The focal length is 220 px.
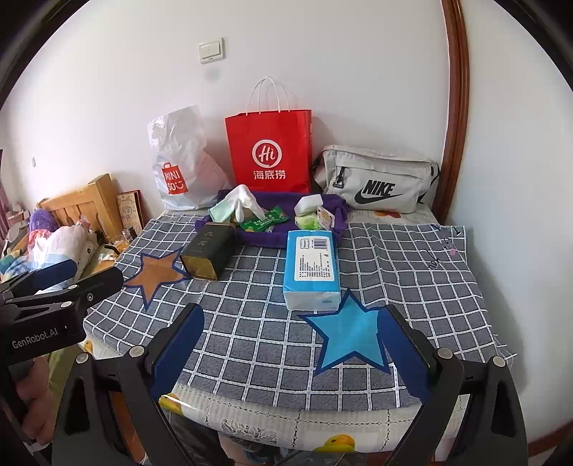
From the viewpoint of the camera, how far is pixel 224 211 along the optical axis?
557 millimetres

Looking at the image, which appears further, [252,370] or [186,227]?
[186,227]

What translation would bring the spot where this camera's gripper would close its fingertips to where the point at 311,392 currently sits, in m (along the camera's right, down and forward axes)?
(0.026, 0.165, 0.121)

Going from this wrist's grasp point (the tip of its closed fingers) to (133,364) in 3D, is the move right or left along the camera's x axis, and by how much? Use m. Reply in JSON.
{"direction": "left", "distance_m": 0.060}

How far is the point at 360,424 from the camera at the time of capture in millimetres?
210

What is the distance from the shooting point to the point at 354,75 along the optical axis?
51.2 cm

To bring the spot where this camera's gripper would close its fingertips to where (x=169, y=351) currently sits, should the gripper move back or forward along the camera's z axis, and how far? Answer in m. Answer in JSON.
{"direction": "back", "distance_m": 0.057}

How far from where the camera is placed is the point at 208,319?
0.355 m

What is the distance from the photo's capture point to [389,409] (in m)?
0.220

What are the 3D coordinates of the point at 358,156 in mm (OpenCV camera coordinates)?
(189, -244, 564)

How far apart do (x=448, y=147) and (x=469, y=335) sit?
0.616 m

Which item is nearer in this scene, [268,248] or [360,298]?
[360,298]

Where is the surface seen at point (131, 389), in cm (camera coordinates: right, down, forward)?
(-5.2, 4.7, 4.5)

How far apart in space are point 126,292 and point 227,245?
0.899 ft

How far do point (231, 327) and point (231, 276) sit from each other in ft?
0.399

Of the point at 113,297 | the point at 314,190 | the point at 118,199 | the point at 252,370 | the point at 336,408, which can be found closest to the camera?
the point at 336,408

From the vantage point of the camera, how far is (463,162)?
0.537 meters

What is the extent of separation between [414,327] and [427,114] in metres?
0.666

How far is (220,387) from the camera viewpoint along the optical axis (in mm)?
257

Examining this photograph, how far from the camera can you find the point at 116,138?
0.685 meters

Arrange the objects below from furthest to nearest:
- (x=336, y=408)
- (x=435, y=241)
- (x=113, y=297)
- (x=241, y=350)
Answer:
(x=435, y=241), (x=113, y=297), (x=241, y=350), (x=336, y=408)

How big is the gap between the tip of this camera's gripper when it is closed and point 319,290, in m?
0.212

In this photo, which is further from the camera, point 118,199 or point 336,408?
point 118,199

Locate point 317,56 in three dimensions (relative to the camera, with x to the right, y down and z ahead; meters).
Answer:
(0.081, -0.572, 0.487)

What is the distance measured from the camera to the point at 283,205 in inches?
25.26

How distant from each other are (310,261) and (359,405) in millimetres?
249

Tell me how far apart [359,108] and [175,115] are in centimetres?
54.1
